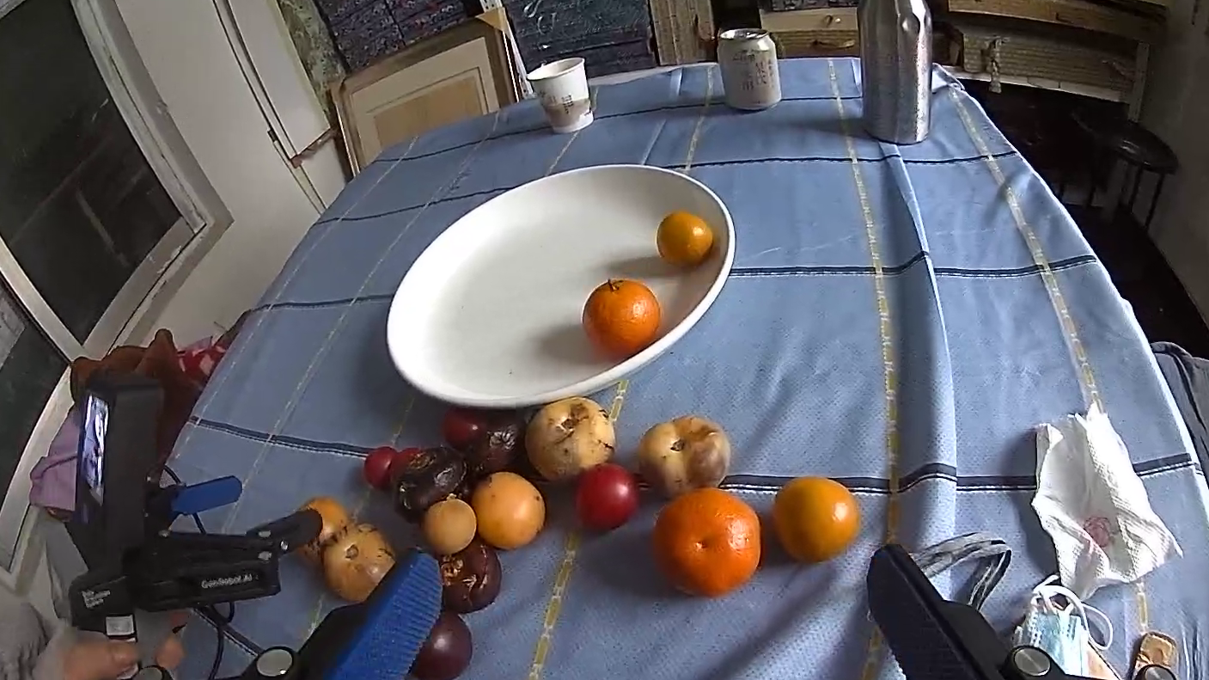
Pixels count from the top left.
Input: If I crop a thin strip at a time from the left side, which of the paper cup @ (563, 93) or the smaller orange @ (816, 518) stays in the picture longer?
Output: the smaller orange
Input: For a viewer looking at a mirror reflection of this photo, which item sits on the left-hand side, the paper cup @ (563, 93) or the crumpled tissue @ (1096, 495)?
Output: the crumpled tissue
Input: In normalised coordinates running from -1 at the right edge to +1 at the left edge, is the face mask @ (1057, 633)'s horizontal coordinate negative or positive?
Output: negative
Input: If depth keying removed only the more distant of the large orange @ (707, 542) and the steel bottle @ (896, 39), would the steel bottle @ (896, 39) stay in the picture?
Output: no
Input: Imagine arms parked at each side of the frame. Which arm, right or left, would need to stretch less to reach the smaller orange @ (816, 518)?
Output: right
